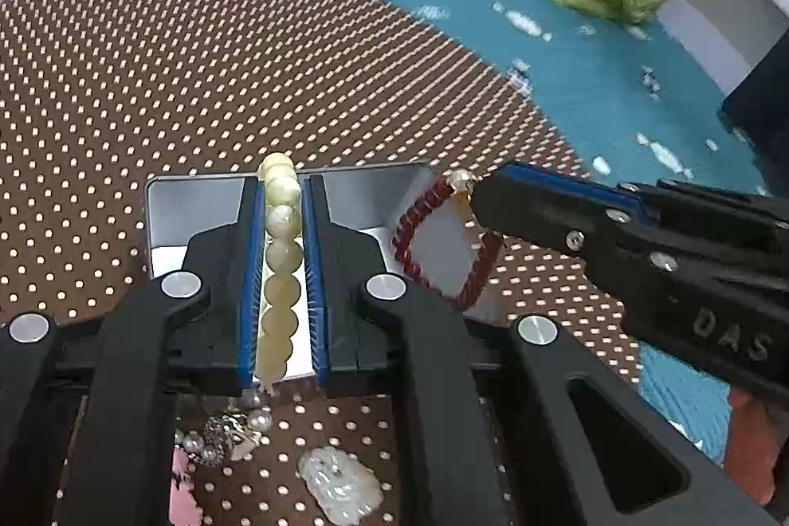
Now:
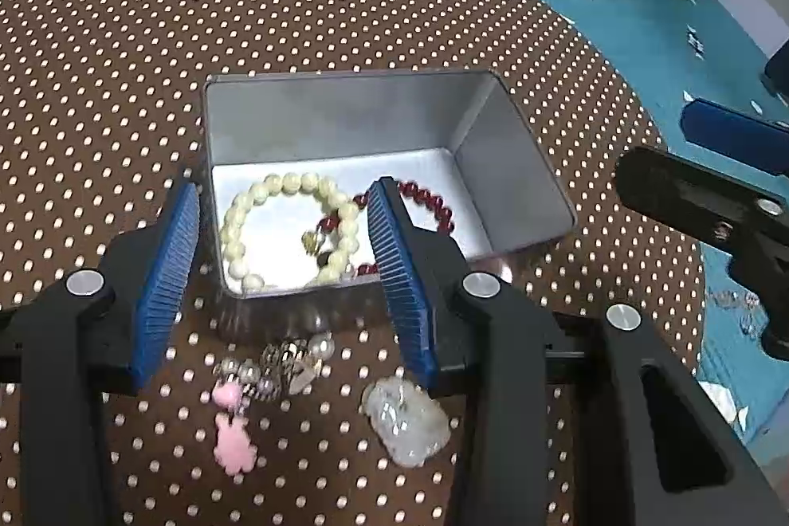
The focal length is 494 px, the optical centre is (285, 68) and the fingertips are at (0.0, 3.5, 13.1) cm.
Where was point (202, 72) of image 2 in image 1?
[148, 150]
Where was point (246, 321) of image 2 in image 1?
[189, 397]
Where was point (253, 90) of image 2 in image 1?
[191, 189]
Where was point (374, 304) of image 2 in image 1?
[310, 383]
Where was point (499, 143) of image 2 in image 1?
[432, 230]
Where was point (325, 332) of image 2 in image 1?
[263, 407]
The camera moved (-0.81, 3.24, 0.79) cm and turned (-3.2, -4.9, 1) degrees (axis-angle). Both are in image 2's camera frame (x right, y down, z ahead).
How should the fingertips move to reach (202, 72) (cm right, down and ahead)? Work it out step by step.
In image 1: (148, 150)
Lens distortion: small
Without the rotation = (148, 150) rotated by (3.2, 4.9, -1) degrees = (195, 122)
Parallax in y = 122 - 72 = 50 px
Pixels from centre = 122 - 68 = 54 px
Depth = (focal length * move down - pixels from centre * move ahead) / parallax = (494 * 3.24 - 54 * 0.79) / 50 = (1600.56 - 42.66) / 50 = 1557.9 / 50 = 31.2 cm
Right of the camera = (x - centre x) * depth / focal length = (202 - 285) * 31.2 / 494 = -5.2 cm
Down from the camera = (y - centre y) * depth / focal length = (72 - 68) * 31.2 / 494 = 0.3 cm
From the fingertips = (right, down, depth) - fingertips = (-5.2, 0.3, 31.2) - (0.0, 3.5, 13.1) = (-5.2, -3.2, 18.1) cm
Is that point where the fingertips would close? no
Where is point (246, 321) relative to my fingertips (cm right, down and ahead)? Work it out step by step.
In image 1: (189, 397)
Lens distortion: too large to triangulate
Estimated depth ~ 16.0 cm
Right of the camera ~ -1.4 cm
Down from the camera ~ 9.1 cm
From the fingertips = (right, down, depth) - fingertips = (-1.4, 9.1, 16.0) - (0.0, 3.5, 13.1) = (-1.4, 5.6, 2.9) cm
Is that point where the fingertips would close? no
